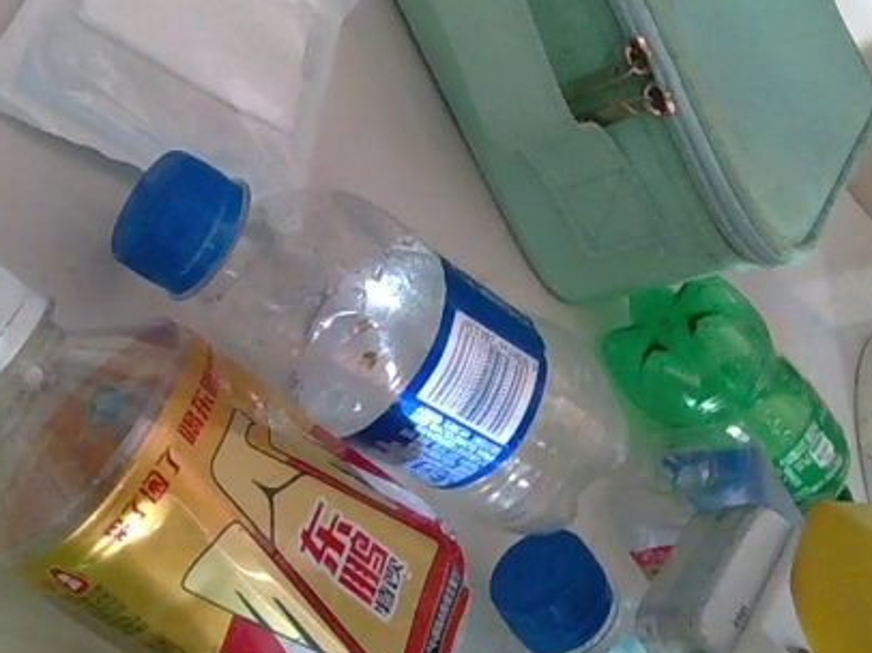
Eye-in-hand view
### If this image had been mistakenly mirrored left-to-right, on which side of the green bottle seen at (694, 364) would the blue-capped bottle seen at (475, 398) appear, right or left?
right

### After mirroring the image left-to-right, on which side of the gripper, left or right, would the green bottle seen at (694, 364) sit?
left

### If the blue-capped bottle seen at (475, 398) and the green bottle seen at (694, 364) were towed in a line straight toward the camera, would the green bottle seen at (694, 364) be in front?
no

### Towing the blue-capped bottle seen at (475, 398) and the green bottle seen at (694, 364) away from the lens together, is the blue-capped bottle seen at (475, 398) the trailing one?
yes

